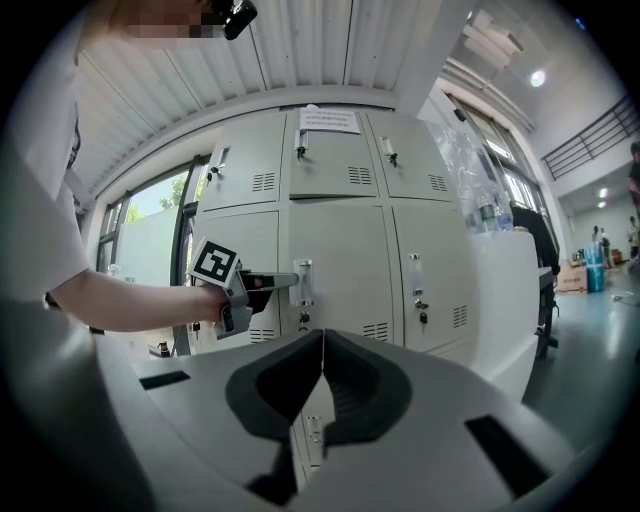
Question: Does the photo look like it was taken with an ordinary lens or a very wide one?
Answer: It looks like a very wide fisheye lens, with curved lines and dark rounded corners.

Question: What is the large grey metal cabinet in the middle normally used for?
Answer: It is normally used for storing belongings securely behind locked doors.

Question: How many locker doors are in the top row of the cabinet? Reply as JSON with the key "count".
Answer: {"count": 3}

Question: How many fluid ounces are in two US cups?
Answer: 16 fluid ounces

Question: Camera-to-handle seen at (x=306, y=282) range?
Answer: Seen from the camera, the handle seen at (x=306, y=282) lies at a depth of 0.363 meters.

